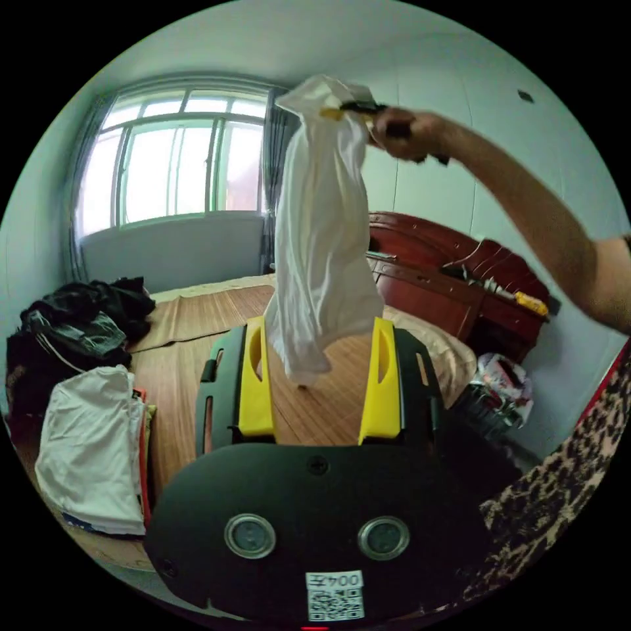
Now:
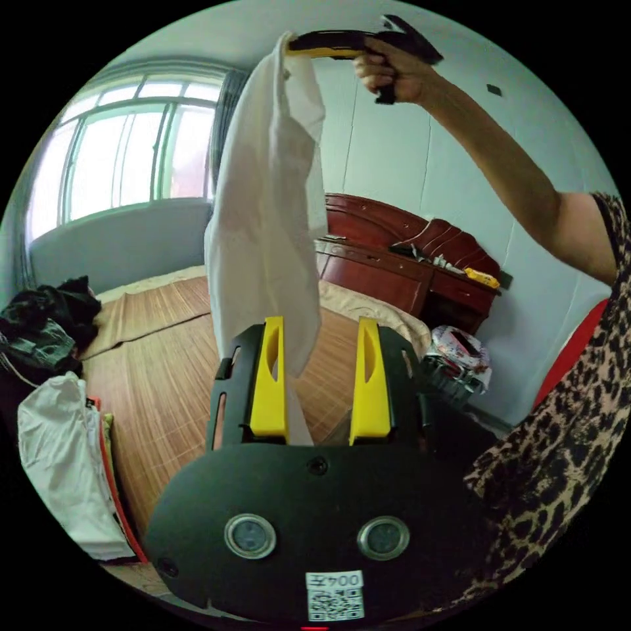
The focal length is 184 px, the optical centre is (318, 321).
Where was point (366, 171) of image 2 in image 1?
[415, 188]
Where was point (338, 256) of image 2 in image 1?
[388, 275]
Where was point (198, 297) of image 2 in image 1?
[249, 306]
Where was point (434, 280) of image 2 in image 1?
[484, 305]
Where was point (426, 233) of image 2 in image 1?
[477, 254]
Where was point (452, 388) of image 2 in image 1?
[491, 419]
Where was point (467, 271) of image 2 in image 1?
[516, 296]
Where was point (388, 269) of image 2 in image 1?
[438, 291]
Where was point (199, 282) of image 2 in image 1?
[251, 292]
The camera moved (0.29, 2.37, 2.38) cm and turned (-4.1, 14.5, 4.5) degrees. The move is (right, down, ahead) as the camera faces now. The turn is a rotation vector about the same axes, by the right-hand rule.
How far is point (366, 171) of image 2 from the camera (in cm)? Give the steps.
Match in image 1: (415, 188)
Lens distortion: too large to triangulate
Estimated depth: about 114.4 cm
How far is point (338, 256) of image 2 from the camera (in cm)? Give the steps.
Match in image 1: (388, 275)
Lens distortion: small
Corrected for the turn = (388, 275) rotated by (4.1, -14.5, -4.5) degrees = (335, 260)
Shift in y = 260 - 256 = 4 px, too small to triangulate
Estimated depth: about 130.0 cm
